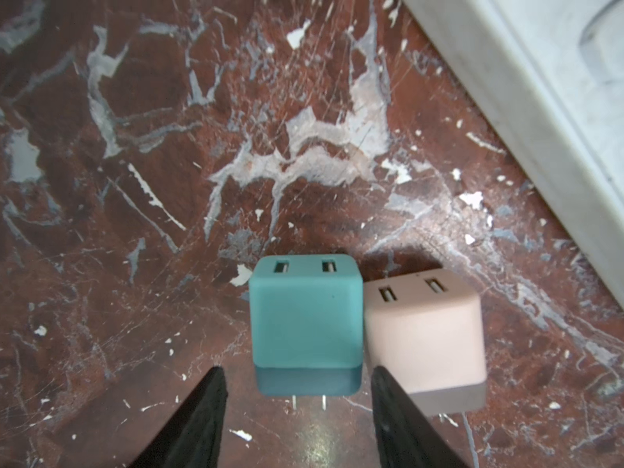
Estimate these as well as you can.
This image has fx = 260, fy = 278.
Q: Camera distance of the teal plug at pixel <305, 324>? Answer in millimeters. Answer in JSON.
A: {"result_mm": 92}
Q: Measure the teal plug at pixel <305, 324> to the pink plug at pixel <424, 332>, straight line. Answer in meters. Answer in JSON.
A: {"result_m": 0.041}
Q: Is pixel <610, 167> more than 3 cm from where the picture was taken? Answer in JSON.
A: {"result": true}
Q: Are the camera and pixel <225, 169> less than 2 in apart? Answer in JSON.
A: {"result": false}
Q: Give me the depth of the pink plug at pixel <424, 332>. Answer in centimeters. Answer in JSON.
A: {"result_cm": 9.2}
